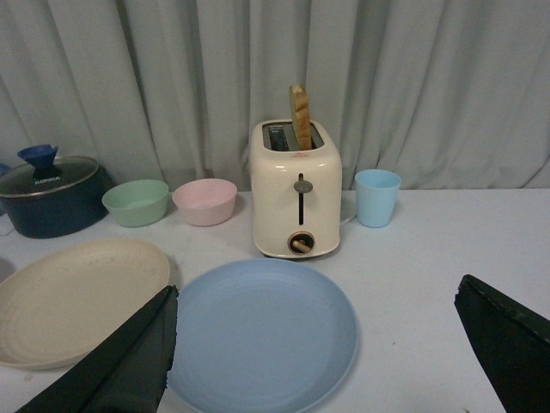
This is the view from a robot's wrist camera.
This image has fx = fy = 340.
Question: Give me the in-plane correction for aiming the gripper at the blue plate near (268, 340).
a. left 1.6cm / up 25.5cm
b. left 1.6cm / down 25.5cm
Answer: b

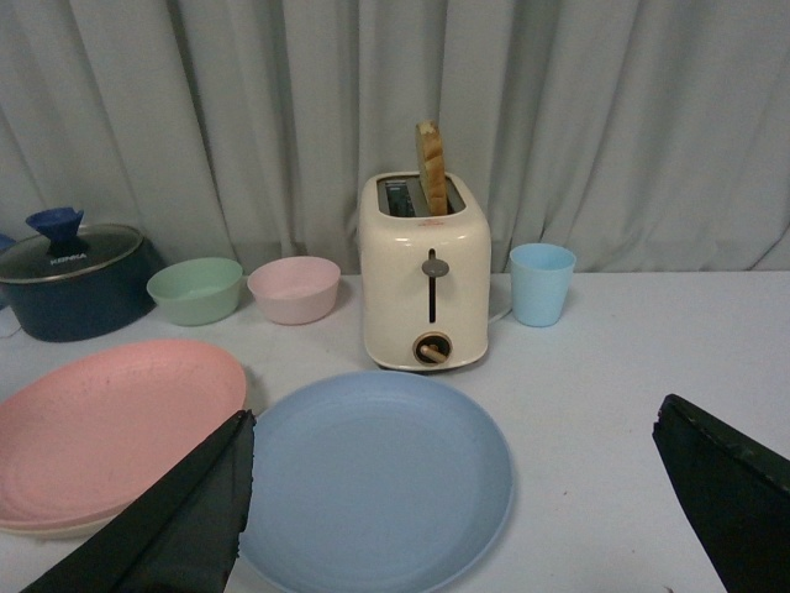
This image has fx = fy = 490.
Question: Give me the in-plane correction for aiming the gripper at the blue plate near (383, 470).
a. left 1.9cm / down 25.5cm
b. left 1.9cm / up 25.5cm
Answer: a

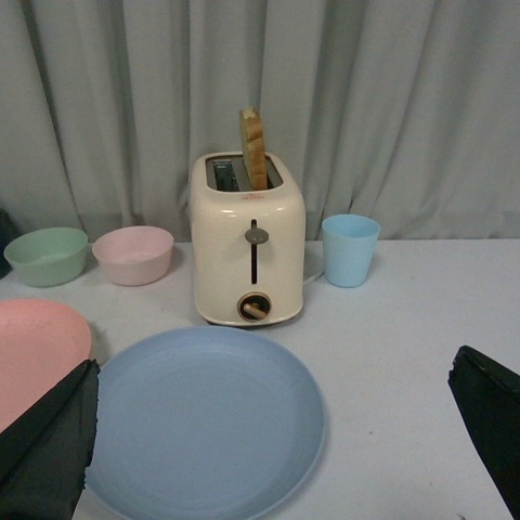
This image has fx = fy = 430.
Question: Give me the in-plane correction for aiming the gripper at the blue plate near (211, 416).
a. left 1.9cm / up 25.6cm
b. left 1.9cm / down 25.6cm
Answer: b

